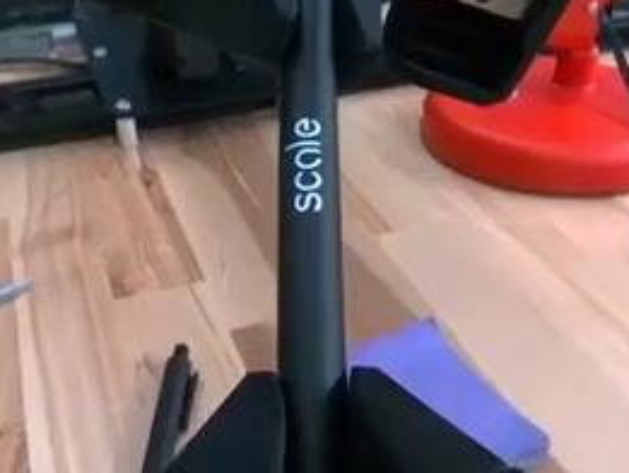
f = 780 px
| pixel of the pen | <304, 199> |
